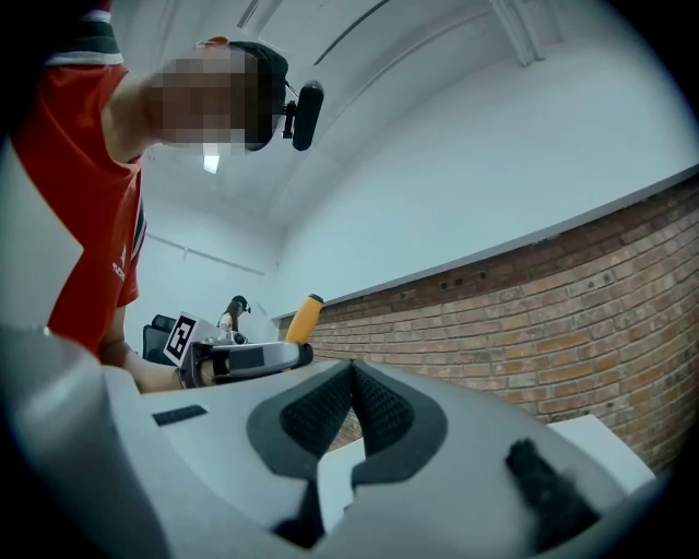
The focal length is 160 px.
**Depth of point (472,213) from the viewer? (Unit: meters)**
0.62 metres.

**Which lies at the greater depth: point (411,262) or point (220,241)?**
Point (220,241).

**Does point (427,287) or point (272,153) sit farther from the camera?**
Point (272,153).

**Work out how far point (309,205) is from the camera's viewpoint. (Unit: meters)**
2.41 metres.

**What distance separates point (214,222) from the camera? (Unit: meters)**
2.16 metres.

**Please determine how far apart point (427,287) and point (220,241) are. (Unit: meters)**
2.86 metres.

